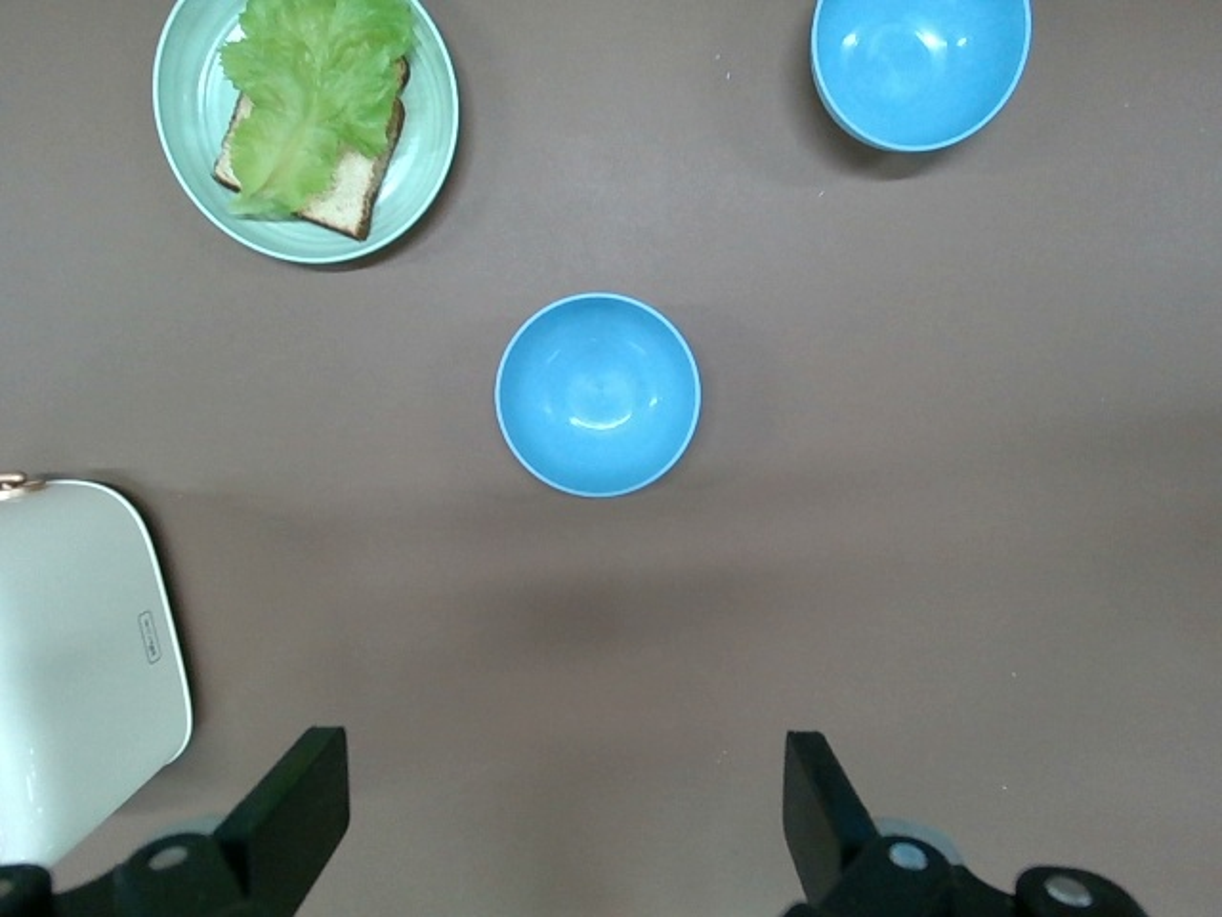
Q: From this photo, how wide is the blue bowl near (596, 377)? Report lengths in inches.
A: around 5.4 in
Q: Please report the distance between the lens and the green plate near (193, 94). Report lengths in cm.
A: around 49.1 cm
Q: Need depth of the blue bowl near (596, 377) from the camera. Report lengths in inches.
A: around 20.5 in
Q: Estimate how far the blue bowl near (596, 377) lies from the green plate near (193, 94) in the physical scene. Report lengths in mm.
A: around 329 mm
